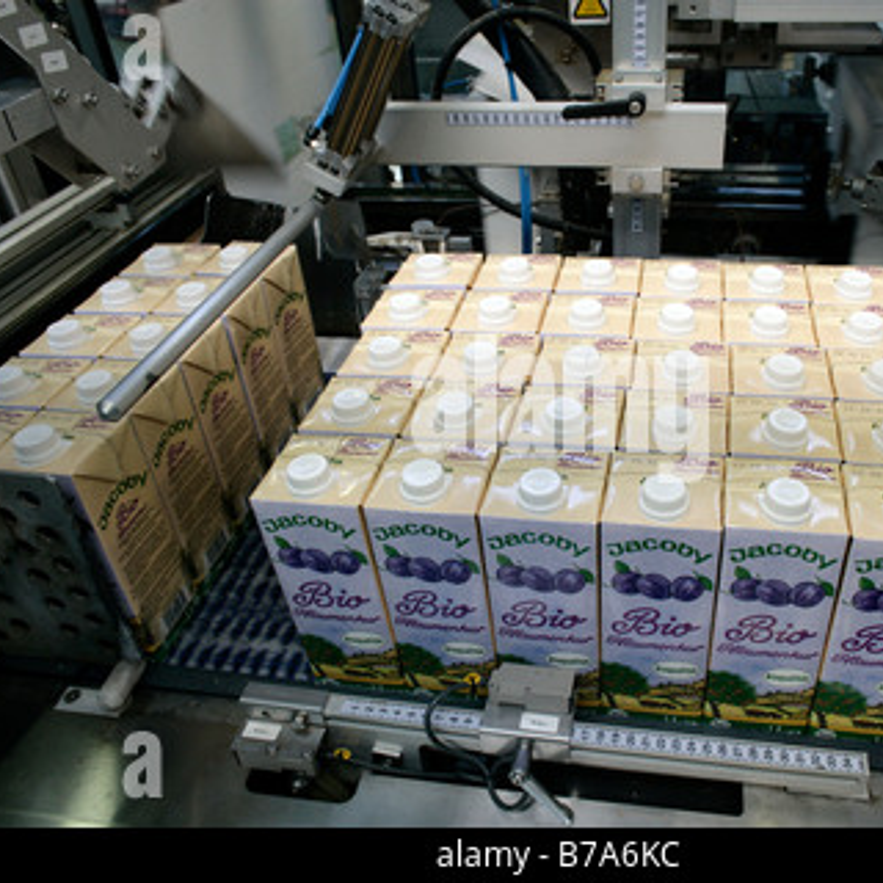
Which is farther from the spot the photo was taken from, the spot at pixel 194,536 or the spot at pixel 859,702?
Answer:
spot at pixel 194,536
how far away is the black cable near 473,757 from the spot at pixel 395,575
Answer in cm. Digits only.
Answer:
15.3
What's the camera's distance to the black cable near 473,757? Answer in cm. Digits only.
Answer:
84.4
Measure the spot at pixel 194,536 to the metal pipe near 205,315, straight line. Answer in cm. Digits only.
Answer:
19.4
How long would a straight line from the spot at pixel 859,702 to the spot at pixel 873,738 be? Answer in cm. Digits only.
Answer:
4.1
what depth is the spot at pixel 873,738 at
Answer in cm. Digits only.
Answer:
84.7
What's the distance to the metal pipe near 205,315 from the camera position? Answer in cm. Digits only.
Answer:
92.7
